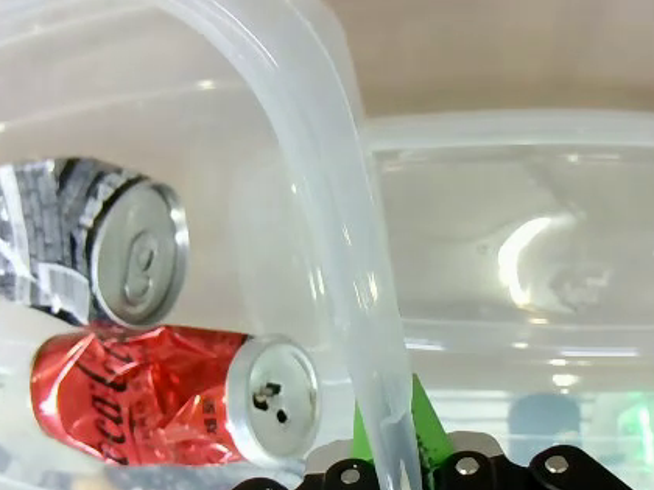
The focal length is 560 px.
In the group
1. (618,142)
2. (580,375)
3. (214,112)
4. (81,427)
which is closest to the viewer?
(81,427)

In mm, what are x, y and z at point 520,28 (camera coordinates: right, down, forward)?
(97, -113, 265)

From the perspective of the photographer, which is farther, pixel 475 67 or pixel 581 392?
pixel 581 392

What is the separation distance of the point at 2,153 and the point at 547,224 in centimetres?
37.9

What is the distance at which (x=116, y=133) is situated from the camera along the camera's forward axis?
33.3 centimetres

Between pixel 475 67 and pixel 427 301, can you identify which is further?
pixel 427 301

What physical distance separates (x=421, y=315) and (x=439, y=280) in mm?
29

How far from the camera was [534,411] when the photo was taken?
0.38 metres

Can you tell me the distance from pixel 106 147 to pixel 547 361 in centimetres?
32.5

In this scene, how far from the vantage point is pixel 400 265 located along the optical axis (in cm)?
35.1

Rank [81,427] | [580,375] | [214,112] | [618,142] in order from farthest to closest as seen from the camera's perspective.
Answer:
[580,375], [214,112], [618,142], [81,427]

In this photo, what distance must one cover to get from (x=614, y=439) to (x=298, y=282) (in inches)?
10.39

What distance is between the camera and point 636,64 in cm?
25.4

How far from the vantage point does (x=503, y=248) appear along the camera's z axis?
0.33 metres

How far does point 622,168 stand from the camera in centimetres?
28.3

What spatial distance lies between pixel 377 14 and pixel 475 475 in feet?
0.80

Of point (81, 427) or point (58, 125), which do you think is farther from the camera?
point (58, 125)

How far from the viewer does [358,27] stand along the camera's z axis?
286 millimetres

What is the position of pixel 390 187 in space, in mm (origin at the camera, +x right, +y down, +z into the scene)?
(37, -34, 327)

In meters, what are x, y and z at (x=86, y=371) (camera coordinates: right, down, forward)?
(-0.090, 0.045, 0.192)

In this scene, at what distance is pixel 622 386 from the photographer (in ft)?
1.15

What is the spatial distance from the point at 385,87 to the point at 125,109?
156mm

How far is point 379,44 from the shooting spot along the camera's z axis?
11.35 inches
